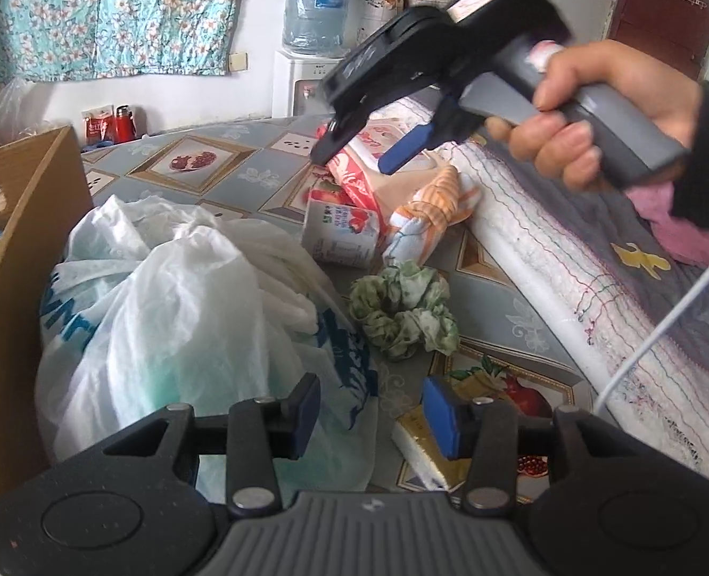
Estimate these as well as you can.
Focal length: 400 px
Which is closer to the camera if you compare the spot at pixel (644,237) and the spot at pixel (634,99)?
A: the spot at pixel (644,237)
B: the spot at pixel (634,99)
B
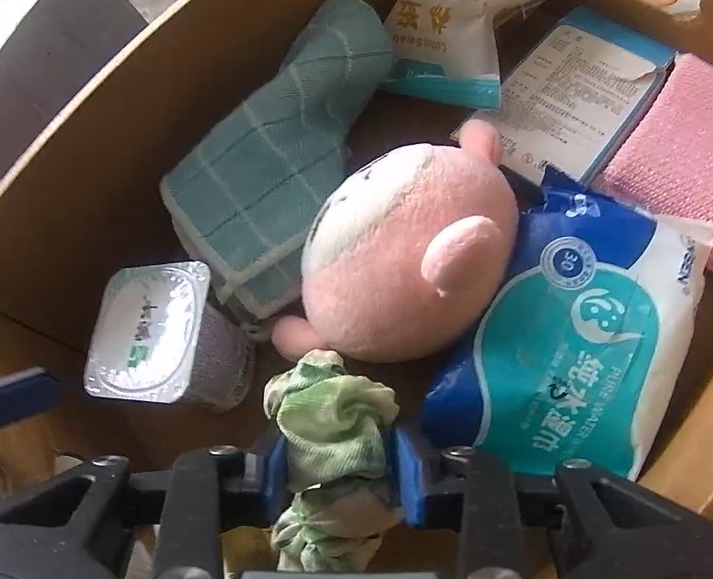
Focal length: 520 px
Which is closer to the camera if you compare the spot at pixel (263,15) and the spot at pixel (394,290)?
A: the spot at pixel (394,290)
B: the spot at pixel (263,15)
A
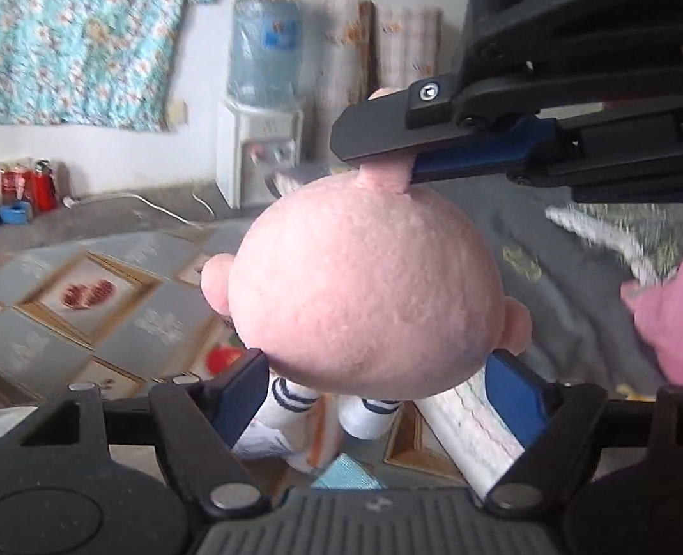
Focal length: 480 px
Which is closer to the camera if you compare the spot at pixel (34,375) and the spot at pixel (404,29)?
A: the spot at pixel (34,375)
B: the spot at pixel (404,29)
A
